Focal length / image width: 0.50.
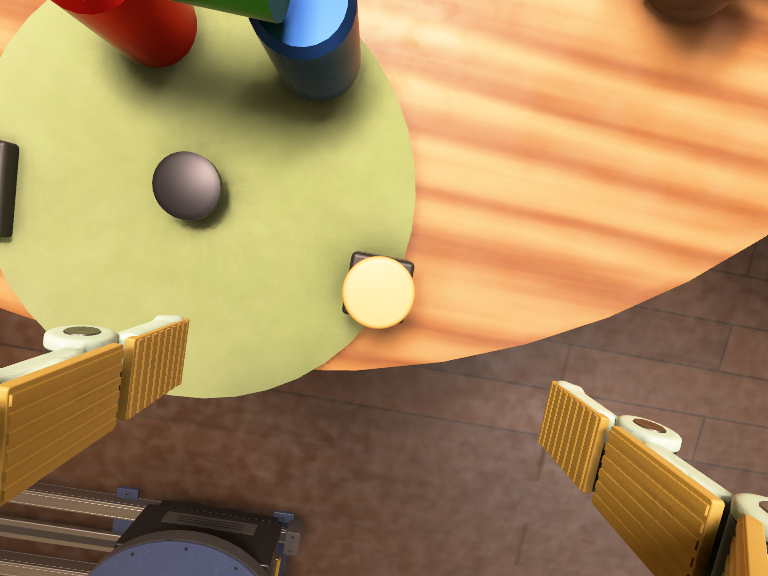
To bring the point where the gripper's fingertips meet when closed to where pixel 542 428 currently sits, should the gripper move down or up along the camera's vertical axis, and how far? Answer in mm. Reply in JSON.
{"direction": "down", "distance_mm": 24}

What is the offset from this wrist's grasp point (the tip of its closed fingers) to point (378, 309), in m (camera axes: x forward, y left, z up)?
(0.087, -0.004, 0.030)

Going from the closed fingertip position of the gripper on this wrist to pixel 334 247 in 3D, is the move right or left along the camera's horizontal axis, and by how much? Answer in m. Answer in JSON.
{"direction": "left", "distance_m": 0.034}

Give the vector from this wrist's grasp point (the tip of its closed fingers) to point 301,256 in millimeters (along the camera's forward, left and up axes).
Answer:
(142, 62, 72)

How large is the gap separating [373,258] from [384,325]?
1.89 inches

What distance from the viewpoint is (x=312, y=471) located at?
1.159 meters

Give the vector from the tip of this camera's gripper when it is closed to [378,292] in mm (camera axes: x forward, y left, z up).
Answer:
(86, -4, 42)

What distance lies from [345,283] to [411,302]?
0.159 feet

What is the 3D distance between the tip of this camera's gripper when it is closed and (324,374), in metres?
0.965

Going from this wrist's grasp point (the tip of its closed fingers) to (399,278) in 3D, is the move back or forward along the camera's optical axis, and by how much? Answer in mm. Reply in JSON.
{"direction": "forward", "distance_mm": 85}

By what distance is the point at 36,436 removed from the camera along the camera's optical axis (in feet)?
0.355

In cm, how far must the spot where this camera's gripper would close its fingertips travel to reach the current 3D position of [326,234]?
17.2

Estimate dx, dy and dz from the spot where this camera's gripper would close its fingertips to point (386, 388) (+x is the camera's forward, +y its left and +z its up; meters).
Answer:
(0.941, -0.015, -0.240)

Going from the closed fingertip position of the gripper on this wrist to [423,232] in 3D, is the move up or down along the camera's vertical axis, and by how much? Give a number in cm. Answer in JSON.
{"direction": "up", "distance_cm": 9.3}

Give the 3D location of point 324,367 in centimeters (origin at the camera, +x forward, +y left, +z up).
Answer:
(36.1, 5.4, -7.2)

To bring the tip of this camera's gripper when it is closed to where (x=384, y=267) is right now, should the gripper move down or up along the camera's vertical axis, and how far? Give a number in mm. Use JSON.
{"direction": "up", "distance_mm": 60}

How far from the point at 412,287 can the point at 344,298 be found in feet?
0.159

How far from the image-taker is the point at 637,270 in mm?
355

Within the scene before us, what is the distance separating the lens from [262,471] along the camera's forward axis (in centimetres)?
115.5

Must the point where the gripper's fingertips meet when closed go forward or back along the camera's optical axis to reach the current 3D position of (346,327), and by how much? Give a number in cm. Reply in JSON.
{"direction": "forward", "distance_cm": 15.2}
